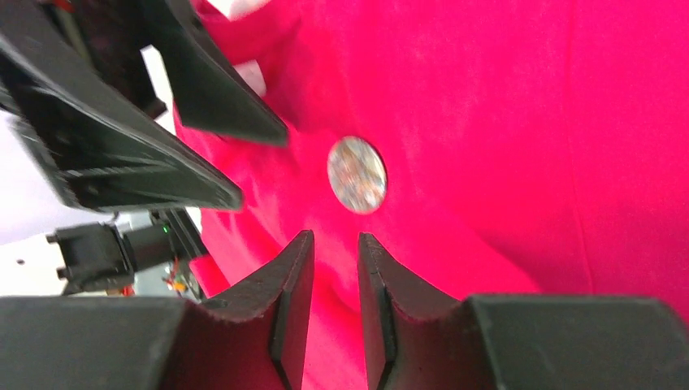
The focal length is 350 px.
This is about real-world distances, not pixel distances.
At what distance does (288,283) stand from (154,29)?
0.589 feet

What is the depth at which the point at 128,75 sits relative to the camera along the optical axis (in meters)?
0.19

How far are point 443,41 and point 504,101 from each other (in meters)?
0.04

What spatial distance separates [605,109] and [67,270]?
533mm

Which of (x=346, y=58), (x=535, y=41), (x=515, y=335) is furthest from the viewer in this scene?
(x=346, y=58)

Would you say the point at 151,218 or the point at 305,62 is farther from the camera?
the point at 151,218

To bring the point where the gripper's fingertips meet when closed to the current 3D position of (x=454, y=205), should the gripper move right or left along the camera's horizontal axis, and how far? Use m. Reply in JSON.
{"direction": "right", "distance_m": 0.054}

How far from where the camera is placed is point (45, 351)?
3.0 centimetres

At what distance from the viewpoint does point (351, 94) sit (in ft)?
0.62

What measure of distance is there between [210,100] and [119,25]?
0.185 feet

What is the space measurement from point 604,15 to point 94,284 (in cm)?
54.4

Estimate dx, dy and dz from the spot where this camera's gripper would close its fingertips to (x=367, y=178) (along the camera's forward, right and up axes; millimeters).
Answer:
(45, 17, 27)

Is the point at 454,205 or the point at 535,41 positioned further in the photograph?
the point at 454,205

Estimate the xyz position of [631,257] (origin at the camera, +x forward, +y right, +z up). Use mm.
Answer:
(115, 95, -21)

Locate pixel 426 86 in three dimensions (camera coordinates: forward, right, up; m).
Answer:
(0.156, 0.038, 0.048)

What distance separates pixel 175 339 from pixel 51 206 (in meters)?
0.84

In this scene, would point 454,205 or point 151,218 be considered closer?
point 454,205

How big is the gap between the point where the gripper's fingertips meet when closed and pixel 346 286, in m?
0.11

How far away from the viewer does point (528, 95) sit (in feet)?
0.41

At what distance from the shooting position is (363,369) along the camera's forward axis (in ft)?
0.79

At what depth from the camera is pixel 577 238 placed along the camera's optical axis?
126mm

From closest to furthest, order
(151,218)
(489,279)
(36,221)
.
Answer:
1. (489,279)
2. (151,218)
3. (36,221)

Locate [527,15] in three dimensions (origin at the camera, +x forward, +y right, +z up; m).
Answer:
(0.121, 0.064, 0.062)

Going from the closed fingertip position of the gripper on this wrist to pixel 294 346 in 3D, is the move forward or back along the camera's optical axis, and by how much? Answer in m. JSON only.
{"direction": "back", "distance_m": 0.063}

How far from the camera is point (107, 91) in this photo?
145 millimetres

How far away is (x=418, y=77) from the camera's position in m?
0.16

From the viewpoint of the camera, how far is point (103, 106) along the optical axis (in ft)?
0.47
